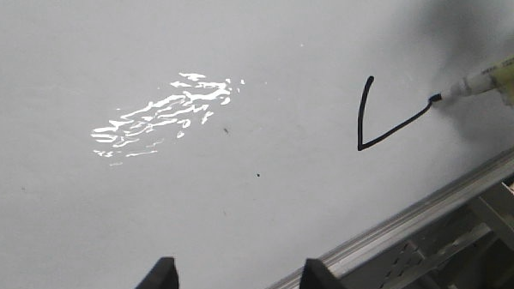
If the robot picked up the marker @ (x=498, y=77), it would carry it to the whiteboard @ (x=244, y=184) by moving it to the left in the frame.
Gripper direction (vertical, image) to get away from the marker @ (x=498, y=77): down.
